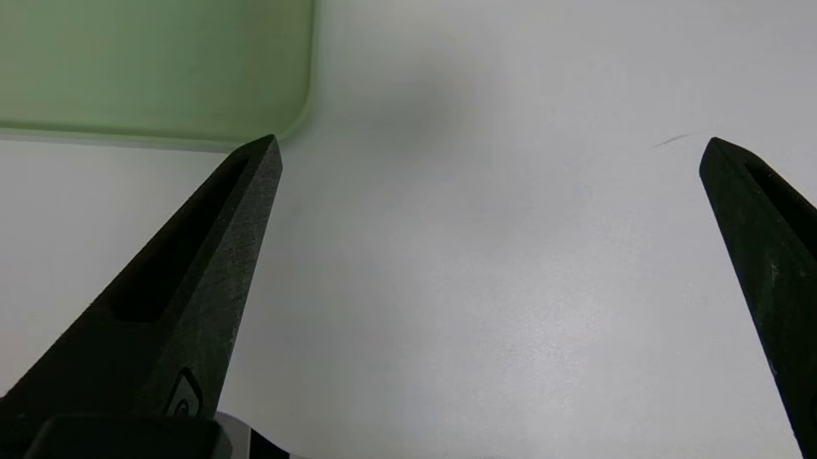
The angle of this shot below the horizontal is 86°.
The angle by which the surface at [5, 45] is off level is 1°.
